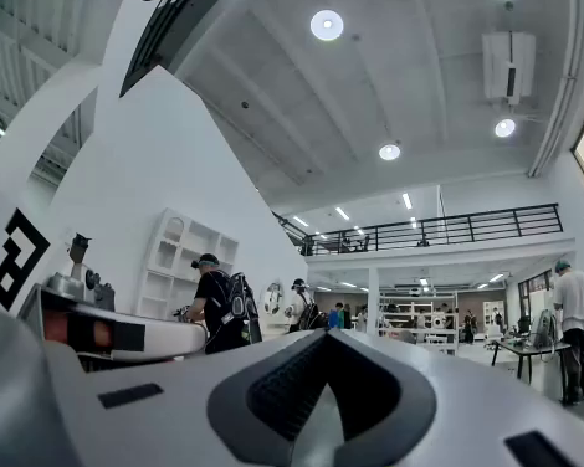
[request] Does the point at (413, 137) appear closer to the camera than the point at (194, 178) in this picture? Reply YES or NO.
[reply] NO
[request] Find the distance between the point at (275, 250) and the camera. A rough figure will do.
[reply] 3.4 m
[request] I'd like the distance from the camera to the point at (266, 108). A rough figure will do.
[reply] 5.4 m
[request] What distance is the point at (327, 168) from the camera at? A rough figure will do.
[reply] 7.1 m
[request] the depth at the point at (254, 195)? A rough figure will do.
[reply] 3.2 m
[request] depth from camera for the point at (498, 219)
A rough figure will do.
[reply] 3.0 m
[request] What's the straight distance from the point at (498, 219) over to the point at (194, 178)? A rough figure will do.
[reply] 6.4 m
